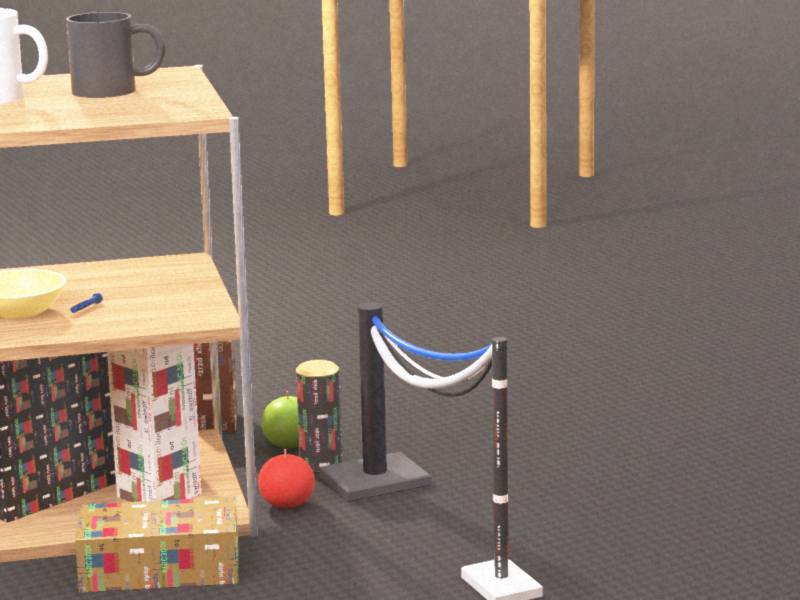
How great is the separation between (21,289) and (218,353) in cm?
33.5

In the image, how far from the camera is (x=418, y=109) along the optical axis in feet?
15.10

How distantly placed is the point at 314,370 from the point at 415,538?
276 mm

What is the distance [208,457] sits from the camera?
2577 millimetres

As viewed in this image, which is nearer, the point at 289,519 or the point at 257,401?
the point at 289,519

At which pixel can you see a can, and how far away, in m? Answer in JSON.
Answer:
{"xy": [319, 413], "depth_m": 2.528}

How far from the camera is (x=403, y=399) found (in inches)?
110.40

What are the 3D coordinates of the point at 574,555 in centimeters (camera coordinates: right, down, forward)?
(19.6, 28.7, 230.6)

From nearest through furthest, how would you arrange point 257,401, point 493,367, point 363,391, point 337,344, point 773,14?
point 493,367, point 363,391, point 257,401, point 337,344, point 773,14

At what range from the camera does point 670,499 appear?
96.53 inches

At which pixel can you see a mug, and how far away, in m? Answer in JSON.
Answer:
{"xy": [12, 56], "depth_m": 2.339}

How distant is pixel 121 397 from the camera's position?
2407mm

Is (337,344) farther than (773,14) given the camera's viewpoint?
No

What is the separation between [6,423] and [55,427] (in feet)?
0.23

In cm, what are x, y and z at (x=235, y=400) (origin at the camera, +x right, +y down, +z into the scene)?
(-21.9, 13.4, 272.5)

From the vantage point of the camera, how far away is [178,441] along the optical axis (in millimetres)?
2417

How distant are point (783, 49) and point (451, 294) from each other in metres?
2.21

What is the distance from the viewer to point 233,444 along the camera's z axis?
2.66 m

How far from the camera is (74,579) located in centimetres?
227.6
